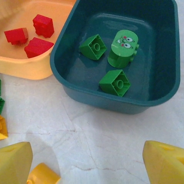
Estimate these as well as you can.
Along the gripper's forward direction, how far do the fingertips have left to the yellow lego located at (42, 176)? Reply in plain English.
The approach depth from the fingertips to the yellow lego located at (42, 176) is about 4.5 centimeters.
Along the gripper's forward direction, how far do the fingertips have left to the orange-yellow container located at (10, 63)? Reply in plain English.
The approach depth from the fingertips to the orange-yellow container located at (10, 63) is about 13.3 centimeters.
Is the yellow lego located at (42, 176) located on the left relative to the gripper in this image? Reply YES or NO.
YES
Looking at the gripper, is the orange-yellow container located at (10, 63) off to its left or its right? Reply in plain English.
To grasp the orange-yellow container located at (10, 63), the jaws have to slide left.
